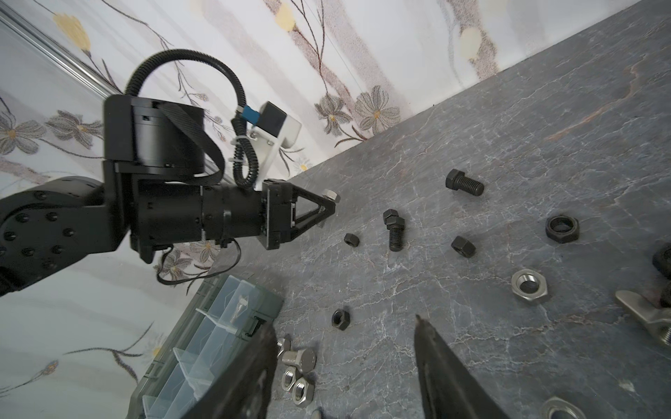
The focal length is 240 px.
remaining TCP advance to the black nut at pixel x=562, y=227: 113 mm
gripper advance needed to reach the black hex-head bolt at pixel x=457, y=182: 206 mm
sideways alignment to the black hex-head bolt at pixel x=457, y=182: 143 mm right
end effector lateral offset to the black nut at pixel x=562, y=227: 195 mm right
